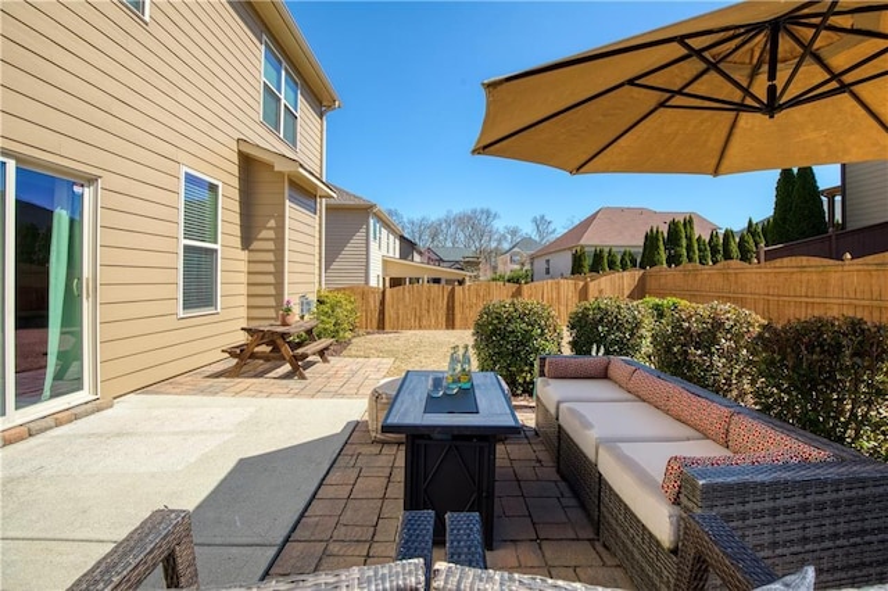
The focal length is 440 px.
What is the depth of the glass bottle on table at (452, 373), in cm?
303.9
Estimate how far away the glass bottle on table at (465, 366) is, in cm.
307.1
